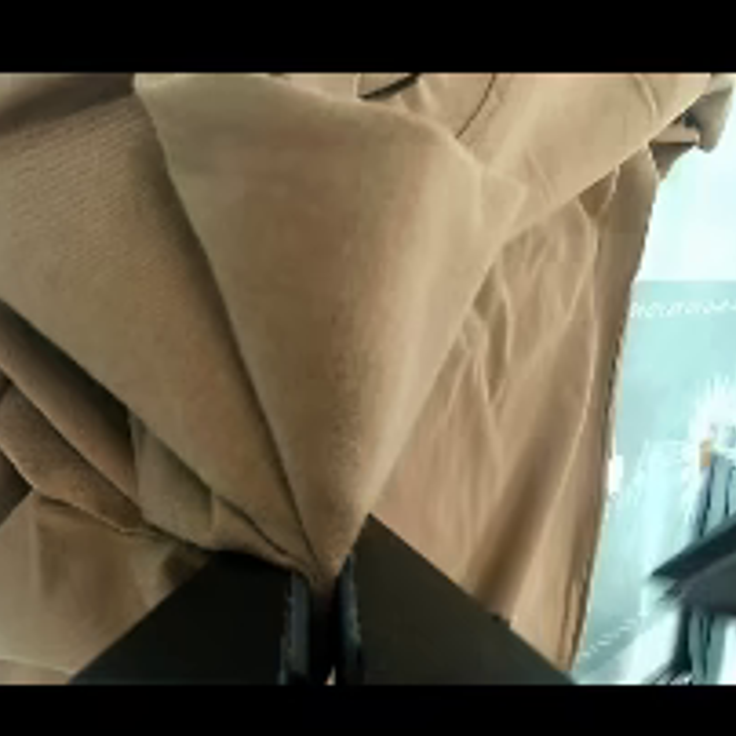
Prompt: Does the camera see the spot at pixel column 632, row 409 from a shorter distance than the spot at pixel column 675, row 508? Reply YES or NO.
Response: YES

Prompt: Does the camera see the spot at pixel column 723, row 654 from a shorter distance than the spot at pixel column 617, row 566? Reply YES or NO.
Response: NO

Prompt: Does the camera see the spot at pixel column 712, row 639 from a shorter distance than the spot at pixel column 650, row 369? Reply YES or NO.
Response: NO

